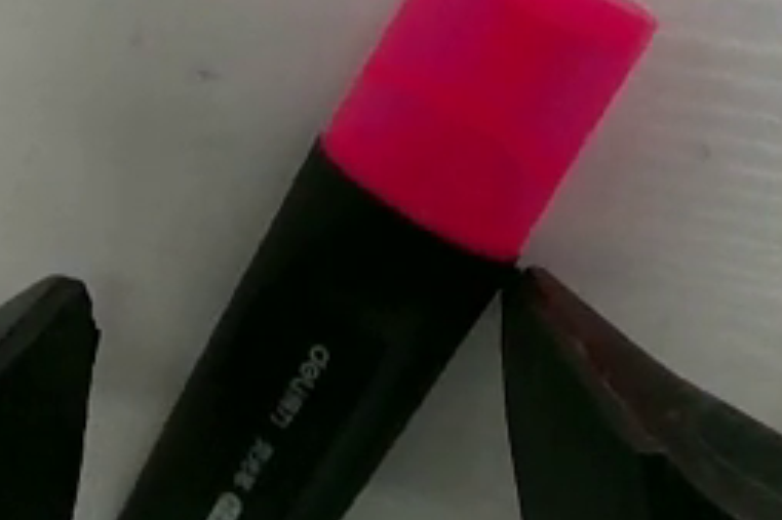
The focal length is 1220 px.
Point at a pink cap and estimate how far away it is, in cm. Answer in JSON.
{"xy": [500, 63], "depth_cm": 13.2}
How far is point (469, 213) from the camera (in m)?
0.137
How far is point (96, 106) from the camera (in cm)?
16.0
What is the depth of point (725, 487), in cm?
8.1
